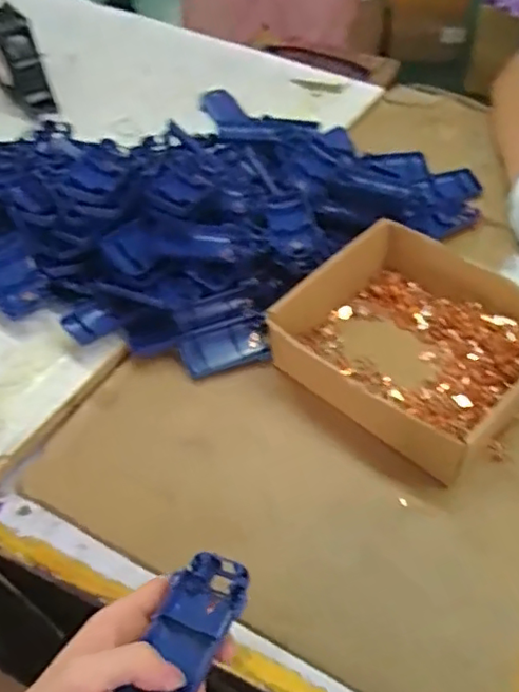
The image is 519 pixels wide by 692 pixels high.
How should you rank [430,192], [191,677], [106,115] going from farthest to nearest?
[106,115] → [430,192] → [191,677]

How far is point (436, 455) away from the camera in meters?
0.495

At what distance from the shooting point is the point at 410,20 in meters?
2.186

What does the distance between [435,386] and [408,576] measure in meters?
0.178

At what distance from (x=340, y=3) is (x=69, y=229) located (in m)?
1.174

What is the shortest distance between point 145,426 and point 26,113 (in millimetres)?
536

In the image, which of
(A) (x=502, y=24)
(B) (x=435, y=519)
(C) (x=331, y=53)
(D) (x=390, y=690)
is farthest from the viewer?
(A) (x=502, y=24)

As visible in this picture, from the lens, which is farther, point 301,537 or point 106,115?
point 106,115

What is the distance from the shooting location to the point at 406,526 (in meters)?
0.516

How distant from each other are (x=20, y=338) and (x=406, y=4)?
2.013 m

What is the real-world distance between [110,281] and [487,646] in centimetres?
46.0

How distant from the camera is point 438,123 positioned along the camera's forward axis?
0.874 meters

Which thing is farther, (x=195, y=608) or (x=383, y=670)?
(x=383, y=670)

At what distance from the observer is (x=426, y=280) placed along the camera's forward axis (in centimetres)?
64.1

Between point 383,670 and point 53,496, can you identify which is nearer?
point 383,670

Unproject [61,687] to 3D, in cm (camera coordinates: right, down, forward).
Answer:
(-10.0, 17.3, 32.2)

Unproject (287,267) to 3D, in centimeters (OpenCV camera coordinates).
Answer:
(3.0, -7.8, 66.2)

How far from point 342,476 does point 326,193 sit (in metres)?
0.344

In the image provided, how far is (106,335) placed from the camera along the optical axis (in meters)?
0.634

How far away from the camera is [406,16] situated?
2.197 m

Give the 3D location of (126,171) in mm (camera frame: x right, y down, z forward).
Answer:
(-128, -169, 669)

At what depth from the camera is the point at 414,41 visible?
2205mm

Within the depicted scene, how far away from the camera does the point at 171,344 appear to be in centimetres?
63.1
